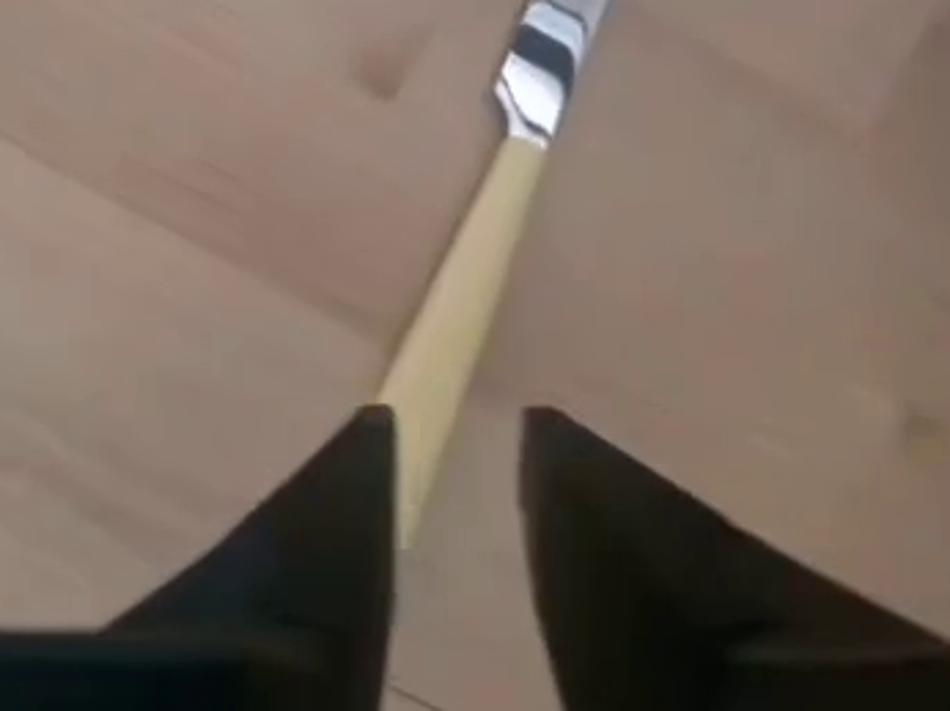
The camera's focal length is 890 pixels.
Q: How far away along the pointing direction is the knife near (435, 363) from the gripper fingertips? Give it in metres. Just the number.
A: 0.071
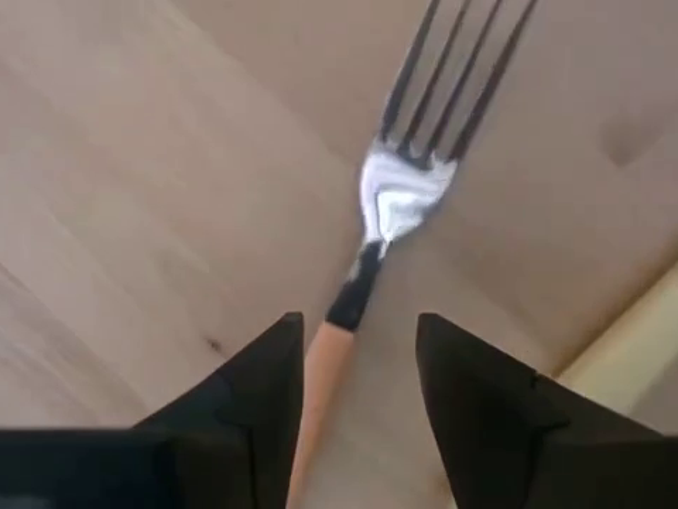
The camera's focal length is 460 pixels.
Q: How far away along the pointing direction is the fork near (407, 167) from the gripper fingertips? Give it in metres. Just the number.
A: 0.018
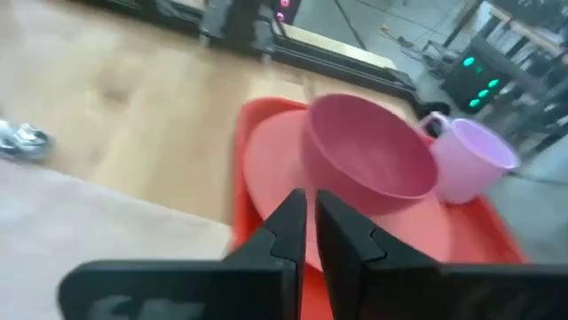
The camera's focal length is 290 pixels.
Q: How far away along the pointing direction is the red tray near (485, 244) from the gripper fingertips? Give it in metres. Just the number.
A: 0.209
